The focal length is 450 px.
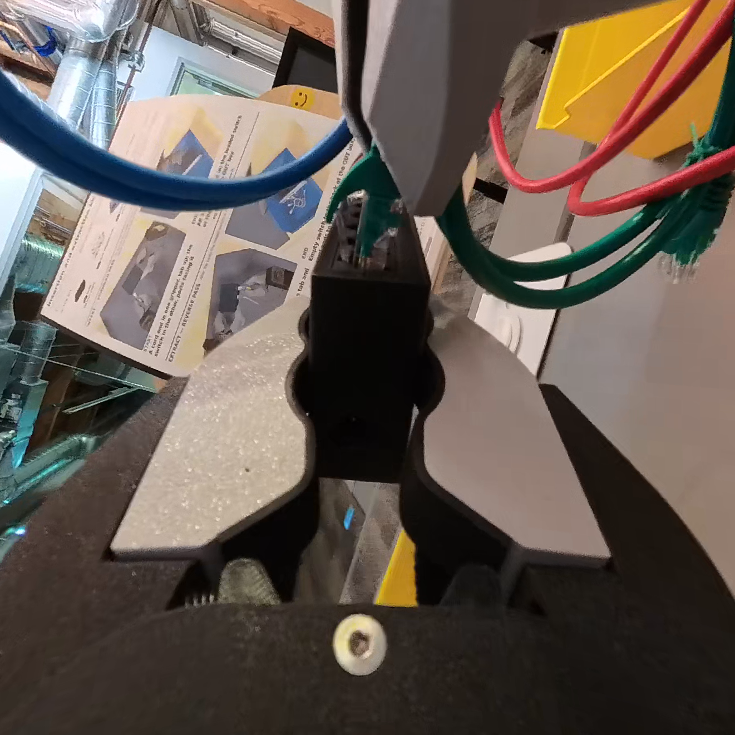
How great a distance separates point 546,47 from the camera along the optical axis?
1709 mm

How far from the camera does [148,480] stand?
73 millimetres

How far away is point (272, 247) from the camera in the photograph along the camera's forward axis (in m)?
0.415

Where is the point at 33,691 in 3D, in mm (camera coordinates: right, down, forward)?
(-36, 34, 52)

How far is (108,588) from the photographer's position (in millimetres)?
60

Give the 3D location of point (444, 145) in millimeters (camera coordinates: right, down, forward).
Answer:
(12, -35, 67)

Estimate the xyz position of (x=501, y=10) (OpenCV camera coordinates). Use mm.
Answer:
(16, -44, 51)

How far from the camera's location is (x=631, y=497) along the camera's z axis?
0.073 metres

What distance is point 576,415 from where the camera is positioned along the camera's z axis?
0.287 feet

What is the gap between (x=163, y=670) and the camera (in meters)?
0.050

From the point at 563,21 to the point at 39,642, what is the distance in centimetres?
10.4

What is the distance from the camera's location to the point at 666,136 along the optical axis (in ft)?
1.057

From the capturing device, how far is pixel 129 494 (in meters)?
0.071

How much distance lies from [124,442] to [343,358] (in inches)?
1.71
